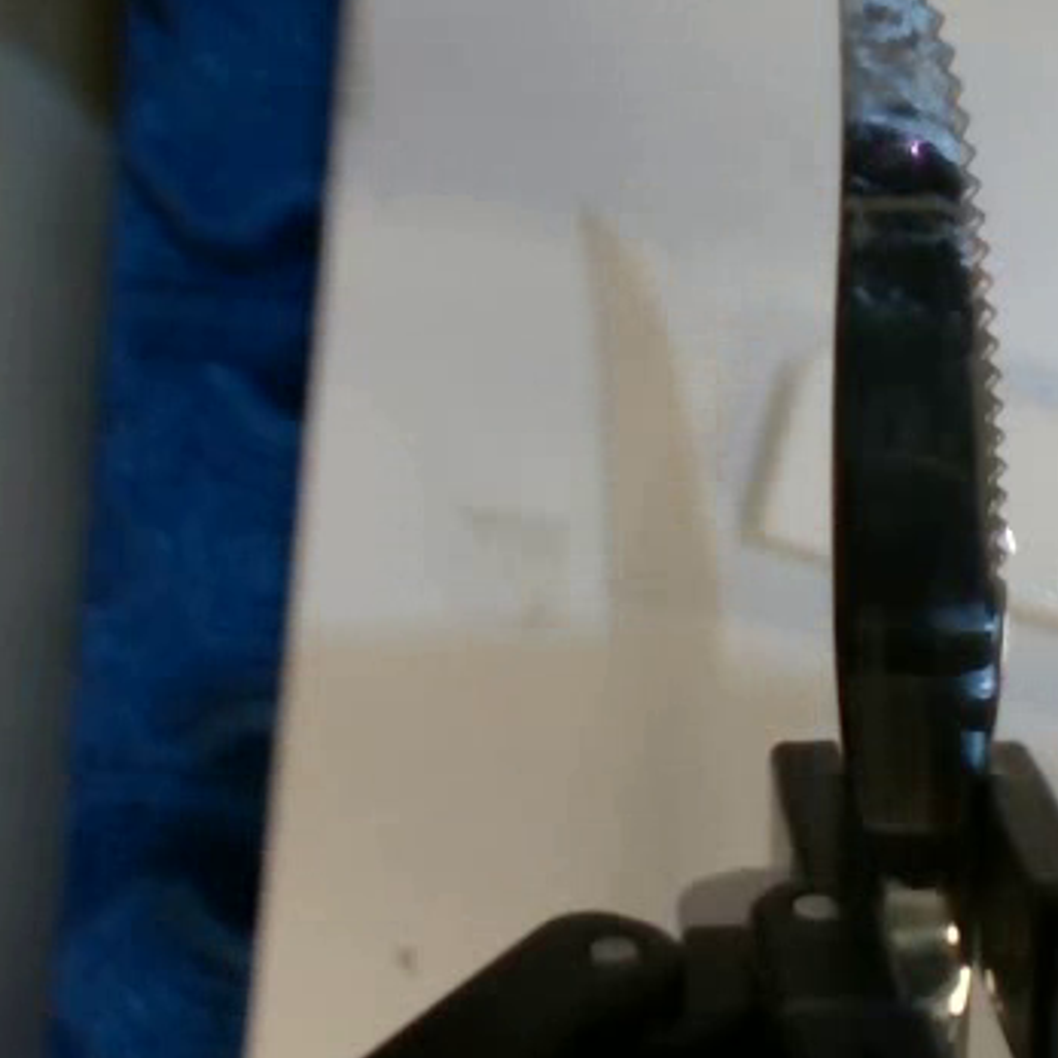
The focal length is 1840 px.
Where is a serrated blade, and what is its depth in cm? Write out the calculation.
Location: (919, 516)
Endpoints: (836, 370), (992, 370)
Size in the image = 992 - 836 = 156 px
Physical size ≈ 1.4 cm
Depth = focal length × physical size / size in the image = 1840 × 1.4 / 156 = 16.5 cm
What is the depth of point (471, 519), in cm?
31.9
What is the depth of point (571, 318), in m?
0.314
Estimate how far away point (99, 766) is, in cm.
56.7
